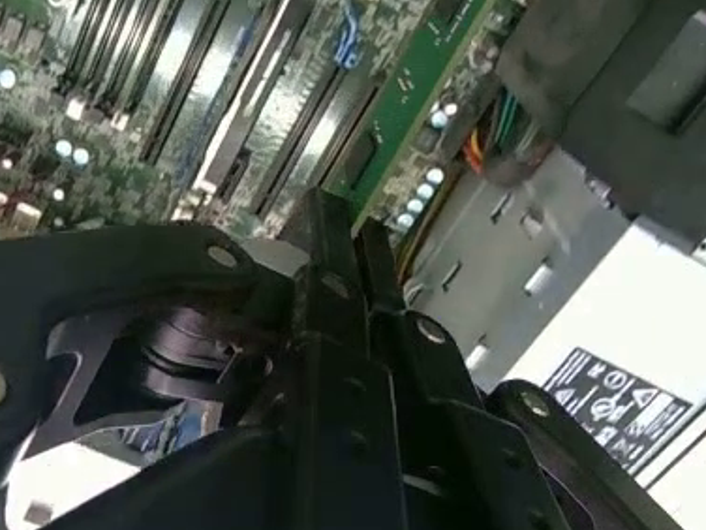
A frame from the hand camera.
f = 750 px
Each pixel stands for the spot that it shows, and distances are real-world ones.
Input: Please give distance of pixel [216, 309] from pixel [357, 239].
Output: I get 5 cm.
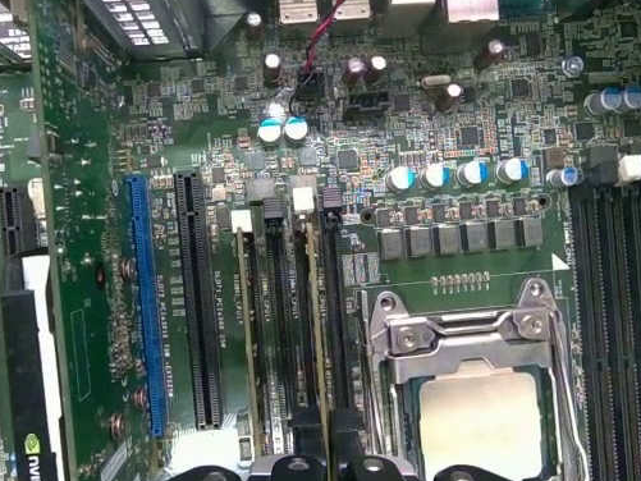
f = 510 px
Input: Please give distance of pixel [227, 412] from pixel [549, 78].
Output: I get 17 cm.
